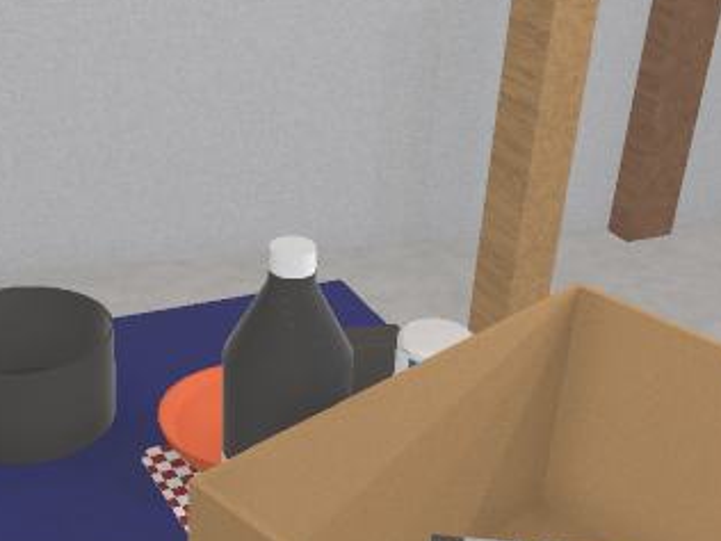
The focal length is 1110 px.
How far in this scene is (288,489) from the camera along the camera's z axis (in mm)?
699

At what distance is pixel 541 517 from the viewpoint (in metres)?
0.970

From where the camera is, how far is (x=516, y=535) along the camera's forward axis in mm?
945

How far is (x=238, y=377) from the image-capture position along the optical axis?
2.360ft

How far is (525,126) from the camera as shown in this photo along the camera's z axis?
101.70 inches

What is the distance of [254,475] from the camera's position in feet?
2.193
